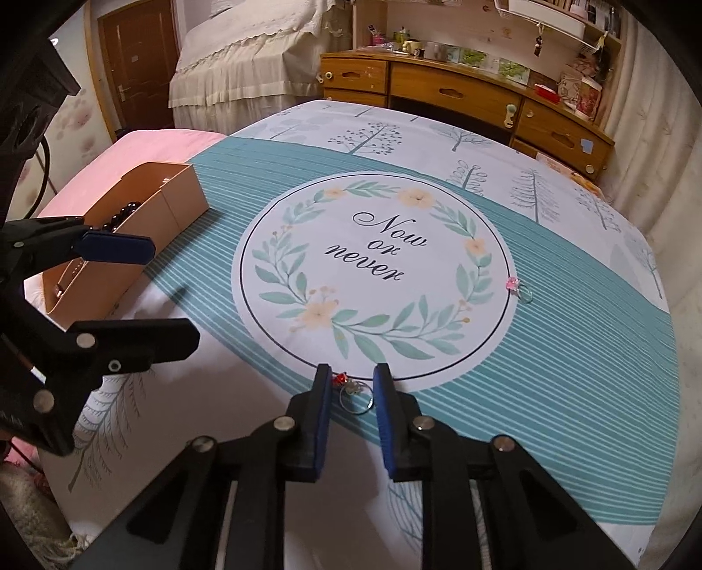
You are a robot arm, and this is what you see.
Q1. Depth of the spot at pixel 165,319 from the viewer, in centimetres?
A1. around 8.4 cm

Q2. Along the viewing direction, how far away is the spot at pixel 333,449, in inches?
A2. around 4.3 in

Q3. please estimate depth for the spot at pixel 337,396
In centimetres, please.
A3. around 12.5 cm

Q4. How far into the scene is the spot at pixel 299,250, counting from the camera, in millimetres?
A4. around 179 mm

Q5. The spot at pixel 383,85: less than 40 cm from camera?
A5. no

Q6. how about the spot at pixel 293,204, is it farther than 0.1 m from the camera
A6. yes

